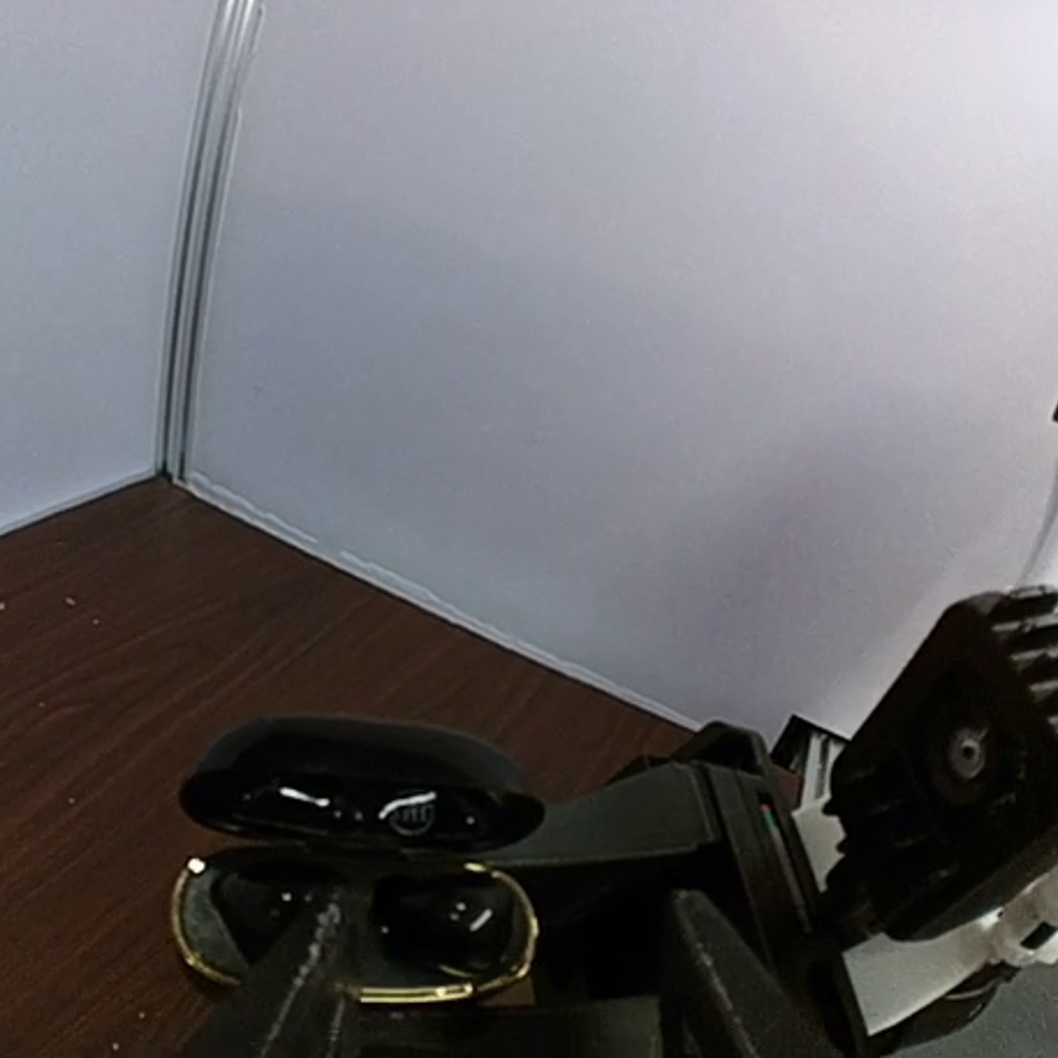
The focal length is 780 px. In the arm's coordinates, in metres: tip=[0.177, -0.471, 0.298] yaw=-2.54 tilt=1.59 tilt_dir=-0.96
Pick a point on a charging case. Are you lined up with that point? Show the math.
Charging case: pixel (362, 783)
Spot straight below the gripper: (488, 977)
Offset right in the picture: about -0.023 m
Offset up in the picture: about 0.014 m
Picture right, in the arm's axes = (cos(yaw), sin(yaw)) = (cos(-2.54), sin(-2.54)) = (-0.824, -0.566)
Picture up, in the arm's axes = (-sin(yaw), cos(yaw)) = (0.566, -0.824)
Move = offset right * picture right + offset up * picture up = -0.023 * (-0.824, -0.566) + 0.014 * (0.566, -0.824) = (0.027, 0.001) m
New position = tip + move = (0.177, -0.471) + (0.027, 0.001) = (0.204, -0.470) m
Length of the move = sqrt(0.027^2 + 0.001^2) = 0.027 m
Lined up (within 0.02 m)? 0.027 >= 0.02, so no
